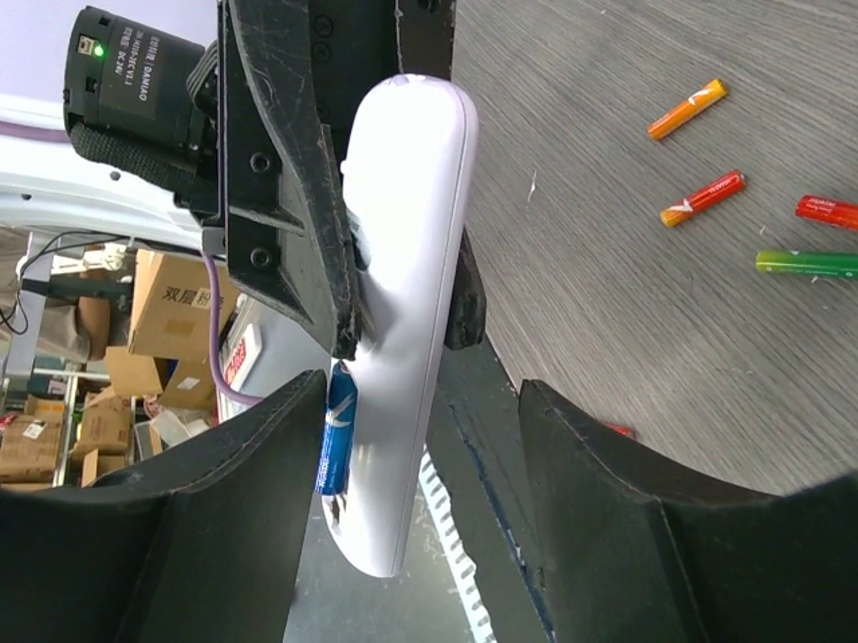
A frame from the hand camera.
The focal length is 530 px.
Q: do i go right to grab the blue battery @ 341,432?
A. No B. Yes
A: A
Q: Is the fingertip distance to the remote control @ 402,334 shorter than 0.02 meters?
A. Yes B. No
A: B
